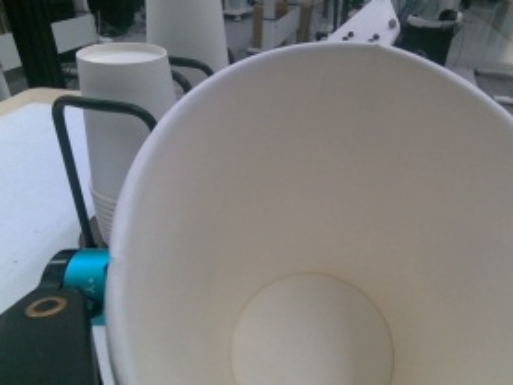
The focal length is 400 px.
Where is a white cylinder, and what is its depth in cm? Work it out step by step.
Position in the image: (186, 23)
Edge pixels: (147, 36), (225, 36)
Size in pixels = 225 - 147 = 78 px
True size ≈ 6.2 cm
Distance from the camera = focal length · true size / size in pixels = 400 · 6.2 / 78 = 31.8 cm
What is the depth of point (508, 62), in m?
3.441
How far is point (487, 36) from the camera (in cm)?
352.3
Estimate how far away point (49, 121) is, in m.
0.516
